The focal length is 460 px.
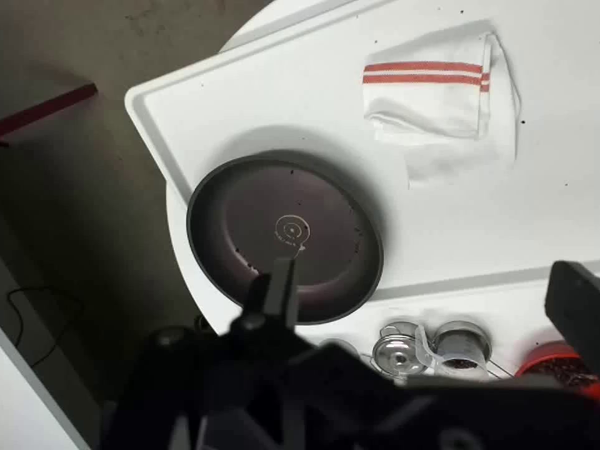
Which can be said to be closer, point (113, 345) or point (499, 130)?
point (499, 130)

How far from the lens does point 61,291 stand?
7.211 ft

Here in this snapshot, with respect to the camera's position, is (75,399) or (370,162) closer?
(370,162)

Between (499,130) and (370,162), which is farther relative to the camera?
(370,162)

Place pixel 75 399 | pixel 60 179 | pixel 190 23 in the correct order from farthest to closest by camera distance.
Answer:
pixel 75 399 → pixel 60 179 → pixel 190 23

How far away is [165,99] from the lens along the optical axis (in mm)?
688

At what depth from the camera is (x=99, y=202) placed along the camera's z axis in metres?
1.837

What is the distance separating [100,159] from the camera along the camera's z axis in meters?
1.724

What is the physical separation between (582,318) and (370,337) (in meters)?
0.729

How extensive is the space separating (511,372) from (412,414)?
0.836 m

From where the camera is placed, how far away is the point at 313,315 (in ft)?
2.552

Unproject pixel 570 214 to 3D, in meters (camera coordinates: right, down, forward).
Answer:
(0.374, -0.014, 0.608)

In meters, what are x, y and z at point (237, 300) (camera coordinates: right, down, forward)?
(-0.105, 0.130, 0.797)

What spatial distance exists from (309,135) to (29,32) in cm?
132.1

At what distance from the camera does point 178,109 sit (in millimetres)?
692

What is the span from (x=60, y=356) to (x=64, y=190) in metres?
0.890

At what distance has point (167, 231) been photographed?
1.830 metres

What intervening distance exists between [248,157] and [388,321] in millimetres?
386

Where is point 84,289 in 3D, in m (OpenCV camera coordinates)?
(-0.963, 0.291, 2.144)

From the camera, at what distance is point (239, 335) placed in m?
0.112

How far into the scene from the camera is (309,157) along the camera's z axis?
677 millimetres

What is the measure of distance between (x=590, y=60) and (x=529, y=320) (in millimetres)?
412

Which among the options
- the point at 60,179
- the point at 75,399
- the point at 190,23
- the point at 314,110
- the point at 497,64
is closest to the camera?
the point at 497,64
